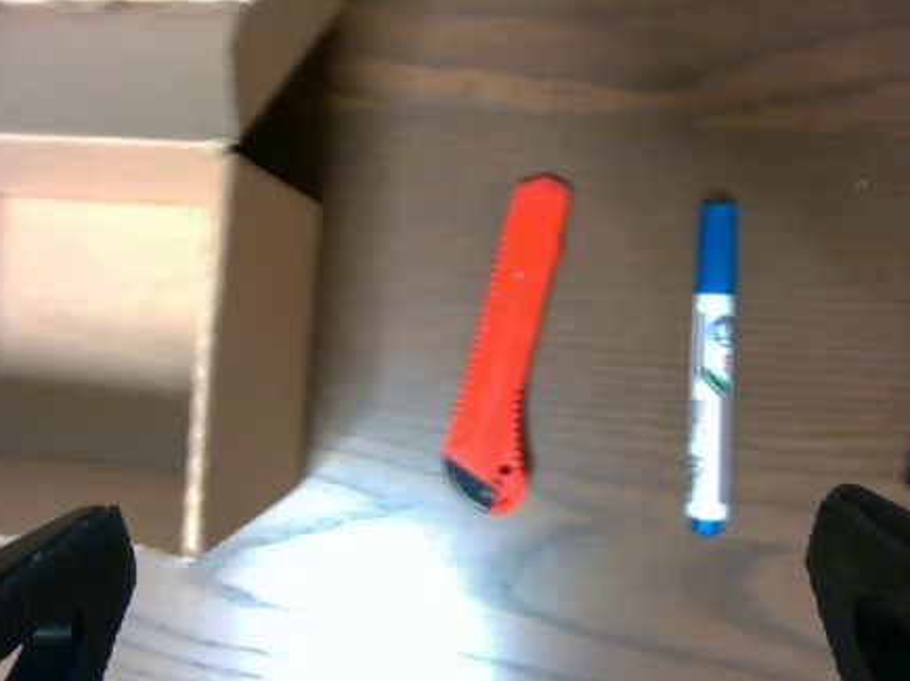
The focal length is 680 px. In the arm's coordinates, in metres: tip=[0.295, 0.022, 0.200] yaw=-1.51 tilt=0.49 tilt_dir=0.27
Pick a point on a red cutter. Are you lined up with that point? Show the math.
Red cutter: pixel (487, 447)
Going straight down, the gripper lands at: (503, 409)
Gap right in the image ~ -0.007 m
Gap up in the image ~ -0.016 m
Image right, in the arm's axes = (cos(yaw), sin(yaw)) = (cos(-1.51), sin(-1.51)) = (0.061, -0.998)
Image up, in the arm's axes = (-sin(yaw), cos(yaw)) = (0.998, 0.061)
Move = gap right * image right + gap up * image up = -0.007 * (0.061, -0.998) + (-0.016) * (0.998, 0.061) = (-0.016, 0.006) m
Target = tip + move = (0.295, 0.022) + (-0.016, 0.006) = (0.279, 0.028) m
Length of the move = sqrt((-0.016)**2 + 0.006**2) = 0.017 m
Lined up (within 0.02 m)? 0.017 < 0.02, so yes
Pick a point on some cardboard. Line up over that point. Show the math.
Cardboard: pixel (53, 258)
Going straight down, the gripper lands at: (503, 409)
Gap right in the image ~ -0.222 m
Gap up in the image ~ 0.069 m
Image right, in the arm's axes = (cos(yaw), sin(yaw)) = (cos(-1.51), sin(-1.51)) = (0.061, -0.998)
Image up, in the arm's axes = (-sin(yaw), cos(yaw)) = (0.998, 0.061)
Move = gap right * image right + gap up * image up = -0.222 * (0.061, -0.998) + 0.069 * (0.998, 0.061) = (0.055, 0.226) m
Target = tip + move = (0.295, 0.022) + (0.055, 0.226) = (0.350, 0.248) m
Length of the move = sqrt(0.055**2 + 0.226**2) = 0.233 m
Already lined up (within 0.02 m)? 0.233 >= 0.02, so no
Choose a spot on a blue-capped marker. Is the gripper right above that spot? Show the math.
Blue-capped marker: pixel (716, 275)
Going straight down, the gripper lands at: (503, 409)
Gap right in the image ~ 0.089 m
Gap up in the image ~ 0.058 m
Image right, in the arm's axes = (cos(yaw), sin(yaw)) = (cos(-1.51), sin(-1.51)) = (0.061, -0.998)
Image up, in the arm's axes = (-sin(yaw), cos(yaw)) = (0.998, 0.061)
Move = gap right * image right + gap up * image up = 0.089 * (0.061, -0.998) + 0.058 * (0.998, 0.061) = (0.063, -0.085) m
Target = tip + move = (0.295, 0.022) + (0.063, -0.085) = (0.358, -0.063) m
Length of the move = sqrt(0.063**2 + (-0.085)**2) = 0.106 m
Lined up (within 0.02 m)? 0.106 >= 0.02, so no
